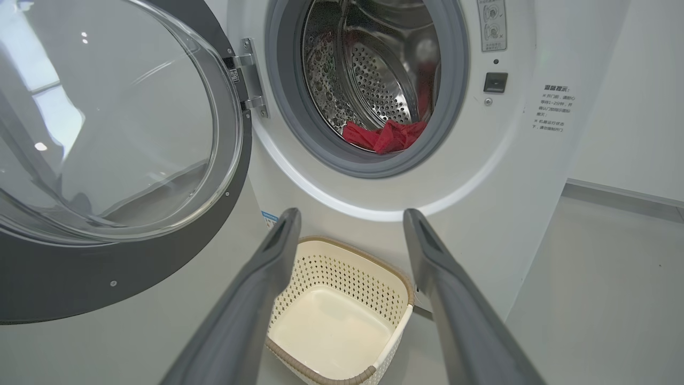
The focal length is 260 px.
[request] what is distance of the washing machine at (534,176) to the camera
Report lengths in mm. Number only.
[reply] 284
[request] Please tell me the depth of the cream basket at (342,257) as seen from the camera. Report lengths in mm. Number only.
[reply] 526
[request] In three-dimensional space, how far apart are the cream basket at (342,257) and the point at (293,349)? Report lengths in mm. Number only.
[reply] 188
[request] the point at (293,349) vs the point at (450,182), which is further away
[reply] point at (293,349)
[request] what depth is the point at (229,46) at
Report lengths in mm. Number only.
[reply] 400
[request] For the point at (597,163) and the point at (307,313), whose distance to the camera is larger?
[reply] point at (597,163)
